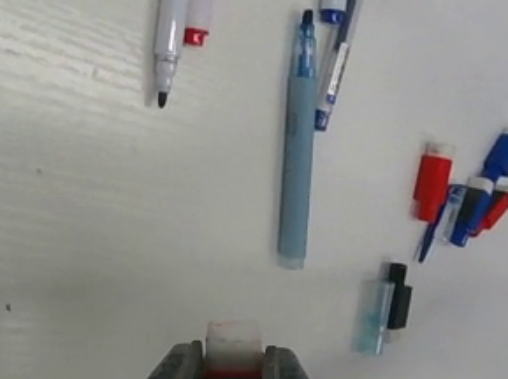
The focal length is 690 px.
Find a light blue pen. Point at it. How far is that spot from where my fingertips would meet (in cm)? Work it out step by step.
Where the fingertips would meet: at (234, 360), depth ≈ 14.9 cm
Light blue pen: at (301, 86), depth ≈ 27.4 cm
Forward = object depth − fingertip depth = 27.4 − 14.9 = 12.5 cm
Right of the fingertips ≈ 2.2 cm
Down from the fingertips ≈ -9.6 cm
Total distance = √(forward² + right² + down²) = √(12.5² + 2.2² + (-9.6)²) = 15.9 cm
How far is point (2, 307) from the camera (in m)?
0.221
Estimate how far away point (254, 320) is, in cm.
30.0
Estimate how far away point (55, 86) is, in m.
0.213
